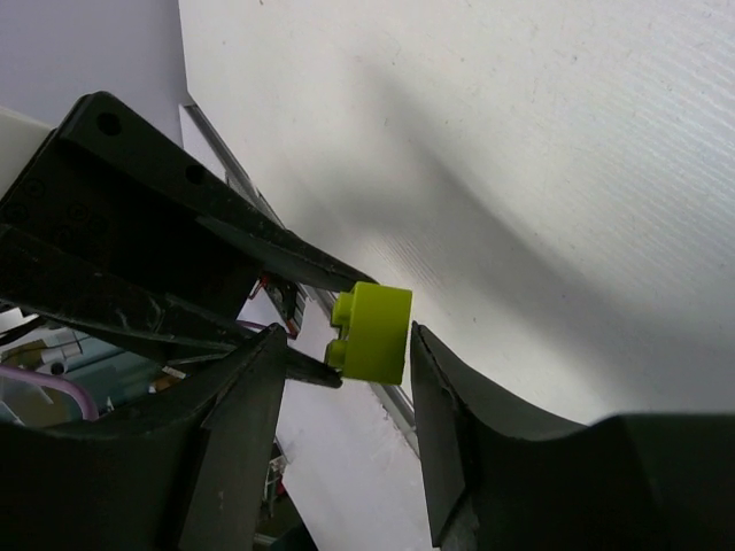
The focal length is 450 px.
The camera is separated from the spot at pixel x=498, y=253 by 10.1 inches.
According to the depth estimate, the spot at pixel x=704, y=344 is 7.1 inches from the camera.
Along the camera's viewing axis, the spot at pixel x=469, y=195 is 10.3 inches out.
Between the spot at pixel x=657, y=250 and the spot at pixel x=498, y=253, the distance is 3.4 inches.
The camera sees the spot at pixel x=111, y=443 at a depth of 1.8 inches.
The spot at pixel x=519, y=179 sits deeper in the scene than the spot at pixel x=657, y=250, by 1.8 inches.
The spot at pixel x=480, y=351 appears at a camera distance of 11.7 inches.
